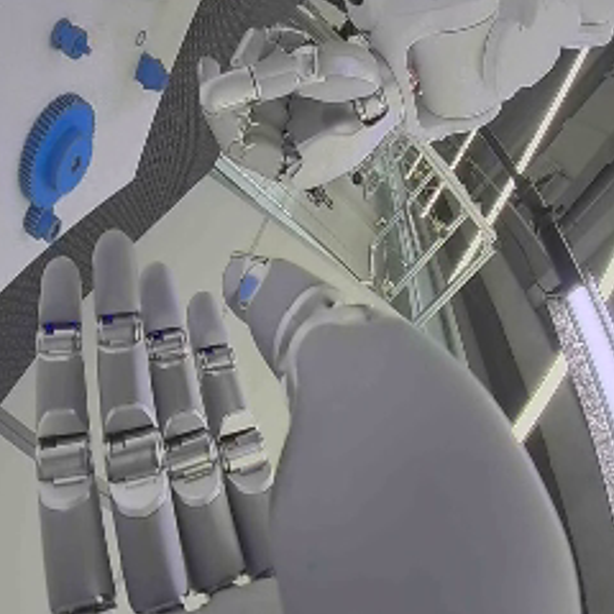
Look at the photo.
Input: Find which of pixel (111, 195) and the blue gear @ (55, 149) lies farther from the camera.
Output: pixel (111, 195)
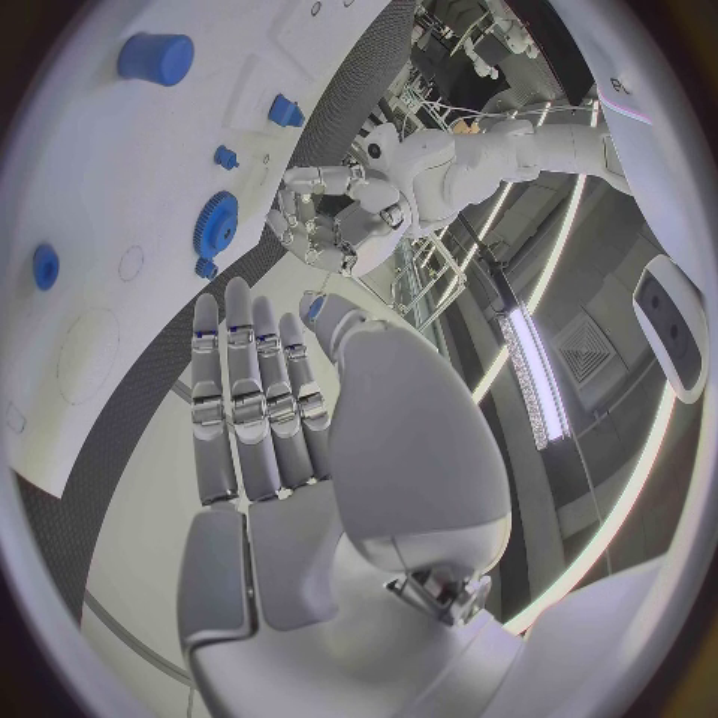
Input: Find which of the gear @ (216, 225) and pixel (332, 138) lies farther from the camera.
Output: pixel (332, 138)
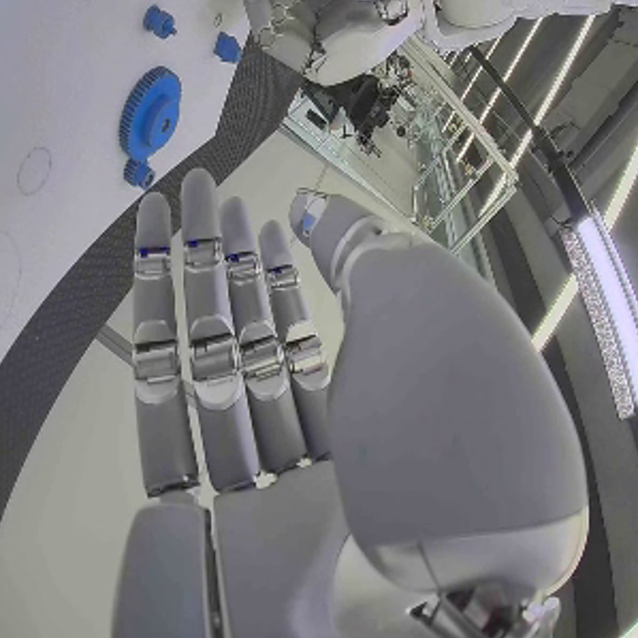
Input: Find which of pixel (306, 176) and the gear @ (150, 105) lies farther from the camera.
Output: pixel (306, 176)
